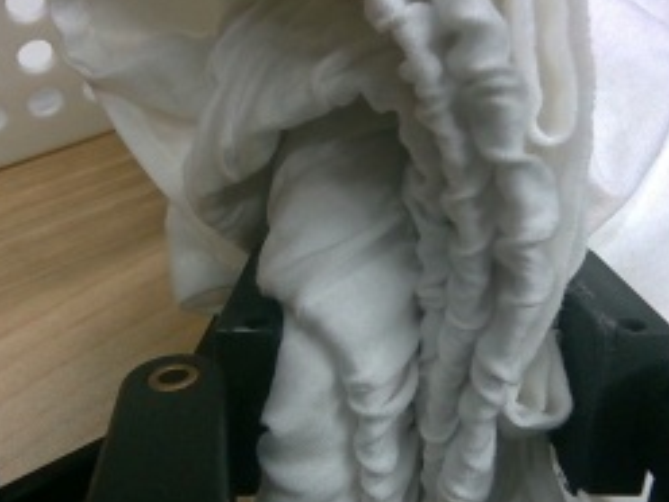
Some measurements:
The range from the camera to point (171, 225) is 12 cm.
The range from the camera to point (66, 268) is 16 cm.
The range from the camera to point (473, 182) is 7 cm.
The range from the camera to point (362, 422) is 8 cm.
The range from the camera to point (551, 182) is 7 cm.
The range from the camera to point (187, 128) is 10 cm.
